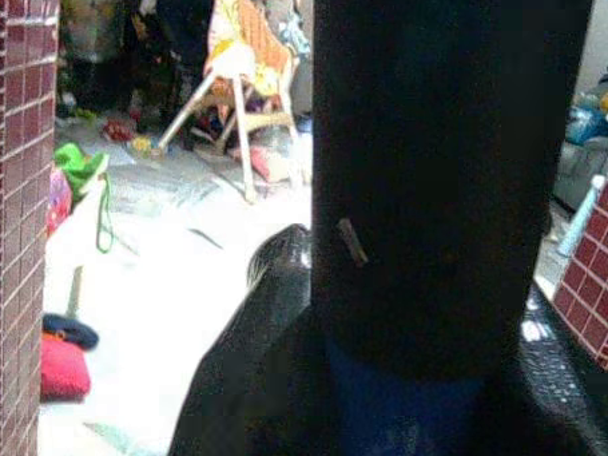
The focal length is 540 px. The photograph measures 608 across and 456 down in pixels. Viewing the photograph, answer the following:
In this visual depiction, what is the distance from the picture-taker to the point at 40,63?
63.2cm

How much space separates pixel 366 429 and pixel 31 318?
2.724 feet

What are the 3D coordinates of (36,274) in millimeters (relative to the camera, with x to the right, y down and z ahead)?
(-370, 64, 775)

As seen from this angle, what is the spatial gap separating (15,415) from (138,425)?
0.360 meters

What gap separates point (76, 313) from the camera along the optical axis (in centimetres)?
132.5

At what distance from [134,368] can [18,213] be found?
69.9 cm

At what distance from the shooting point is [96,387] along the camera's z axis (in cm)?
119.4

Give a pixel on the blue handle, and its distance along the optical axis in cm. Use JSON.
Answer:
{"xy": [400, 445], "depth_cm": 6.3}

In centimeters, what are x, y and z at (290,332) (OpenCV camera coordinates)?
(-0.1, 1.2, 6.2)

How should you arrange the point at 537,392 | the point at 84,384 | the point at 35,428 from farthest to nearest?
the point at 84,384 > the point at 35,428 > the point at 537,392

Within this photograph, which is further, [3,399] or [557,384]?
[3,399]

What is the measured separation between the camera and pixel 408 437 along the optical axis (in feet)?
0.204

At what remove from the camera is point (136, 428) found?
111.7 cm

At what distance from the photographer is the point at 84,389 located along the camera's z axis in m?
1.146

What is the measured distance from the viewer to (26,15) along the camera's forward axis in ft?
1.886

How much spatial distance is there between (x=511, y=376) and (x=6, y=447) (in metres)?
0.877

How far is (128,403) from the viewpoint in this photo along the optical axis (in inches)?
46.07
